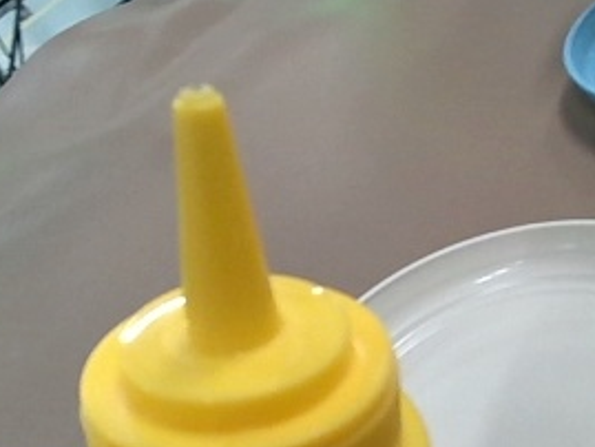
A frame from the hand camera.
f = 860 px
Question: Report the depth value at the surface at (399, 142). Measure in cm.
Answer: Approx. 55.2 cm.

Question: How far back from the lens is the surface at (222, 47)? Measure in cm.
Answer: Approx. 82.9 cm.

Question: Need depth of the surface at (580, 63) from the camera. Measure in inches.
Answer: Approx. 19.7 in.

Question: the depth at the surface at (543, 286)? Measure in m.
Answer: Approx. 0.372 m.

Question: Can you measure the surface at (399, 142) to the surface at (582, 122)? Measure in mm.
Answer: Approx. 118 mm.

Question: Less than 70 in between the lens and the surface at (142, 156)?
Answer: Yes.

